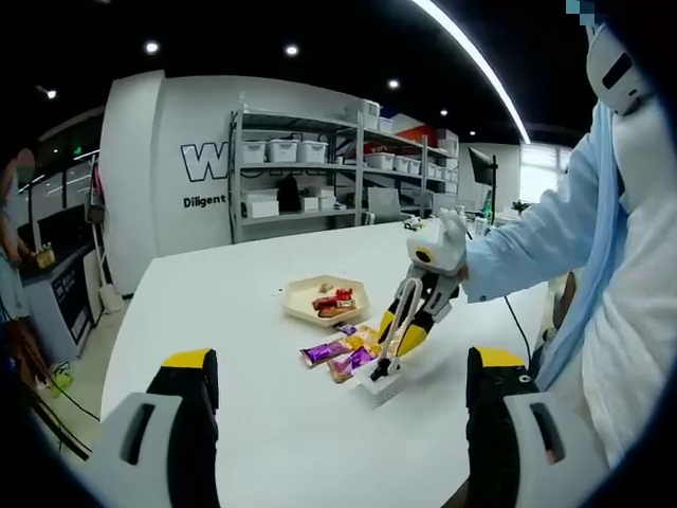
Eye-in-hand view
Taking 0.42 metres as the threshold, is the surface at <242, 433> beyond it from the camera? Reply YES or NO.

NO

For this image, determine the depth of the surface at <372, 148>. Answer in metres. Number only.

3.637

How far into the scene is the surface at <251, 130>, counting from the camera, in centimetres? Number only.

231.2

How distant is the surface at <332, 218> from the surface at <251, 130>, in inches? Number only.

66.0

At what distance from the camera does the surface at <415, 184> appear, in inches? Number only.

173.0

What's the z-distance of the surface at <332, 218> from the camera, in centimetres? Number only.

320.2

